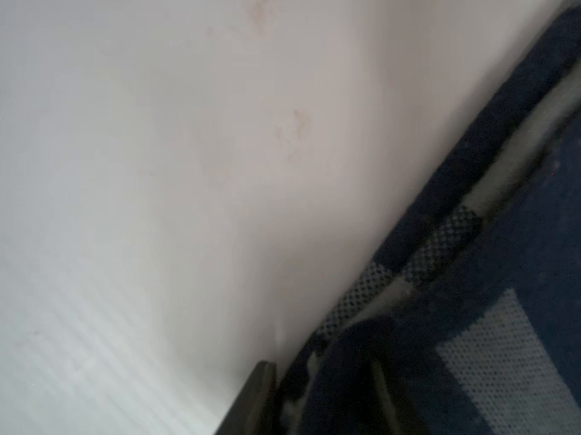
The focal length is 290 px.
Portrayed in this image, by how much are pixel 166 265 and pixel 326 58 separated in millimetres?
83

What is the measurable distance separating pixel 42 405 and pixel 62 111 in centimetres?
8.0

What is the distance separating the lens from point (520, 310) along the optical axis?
8.8 cm

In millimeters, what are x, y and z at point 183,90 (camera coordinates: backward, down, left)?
(-93, -37, 33)

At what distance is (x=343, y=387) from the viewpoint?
0.082 m

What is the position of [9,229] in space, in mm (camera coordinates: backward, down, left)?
(-90, 3, 77)

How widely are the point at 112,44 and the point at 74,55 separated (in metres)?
0.010

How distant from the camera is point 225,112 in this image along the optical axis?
0.094m

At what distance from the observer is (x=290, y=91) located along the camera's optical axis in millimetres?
96

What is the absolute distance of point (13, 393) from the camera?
0.307 ft

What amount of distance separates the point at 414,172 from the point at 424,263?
3.4 cm

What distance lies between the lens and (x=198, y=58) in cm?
9.2

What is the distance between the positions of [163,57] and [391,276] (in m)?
0.096

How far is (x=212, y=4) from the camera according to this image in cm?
9.2

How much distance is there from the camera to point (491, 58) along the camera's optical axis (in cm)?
10.5

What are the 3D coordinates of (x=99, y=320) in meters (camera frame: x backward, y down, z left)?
(-0.095, 0.029, 0.057)

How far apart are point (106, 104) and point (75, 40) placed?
18 millimetres

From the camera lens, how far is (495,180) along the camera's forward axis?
0.277 feet
